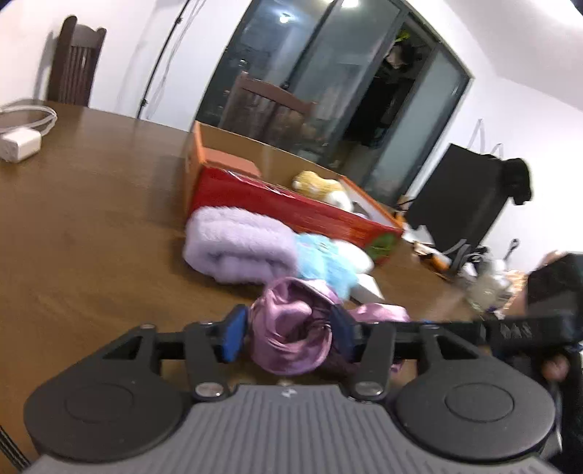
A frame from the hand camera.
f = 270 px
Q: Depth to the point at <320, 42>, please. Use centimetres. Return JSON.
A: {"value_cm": 170.0}
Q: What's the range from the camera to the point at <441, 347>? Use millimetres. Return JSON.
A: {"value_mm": 79}
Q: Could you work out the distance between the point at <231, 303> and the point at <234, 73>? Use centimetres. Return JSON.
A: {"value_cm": 199.3}
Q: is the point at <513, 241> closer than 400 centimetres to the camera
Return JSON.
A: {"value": true}
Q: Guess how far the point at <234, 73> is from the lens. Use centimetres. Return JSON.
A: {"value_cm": 168.6}
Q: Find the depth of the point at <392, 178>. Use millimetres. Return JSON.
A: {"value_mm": 2704}
